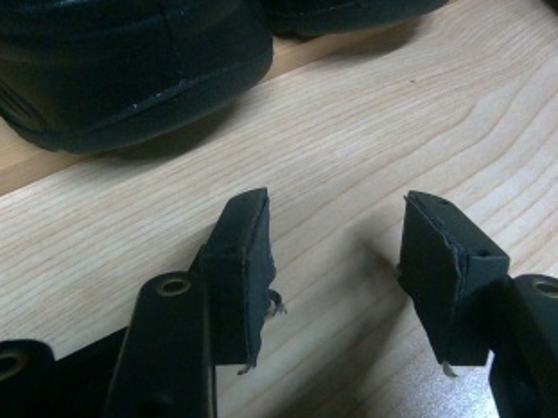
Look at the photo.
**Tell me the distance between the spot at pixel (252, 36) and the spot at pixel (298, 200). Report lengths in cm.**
4.9 cm.

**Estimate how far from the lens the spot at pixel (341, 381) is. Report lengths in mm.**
95 mm.

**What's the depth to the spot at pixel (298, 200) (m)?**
0.121 m.

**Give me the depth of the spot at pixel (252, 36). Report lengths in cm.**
10.8 cm.

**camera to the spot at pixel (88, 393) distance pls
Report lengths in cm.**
6.2 cm.

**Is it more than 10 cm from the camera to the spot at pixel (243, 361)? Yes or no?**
No.

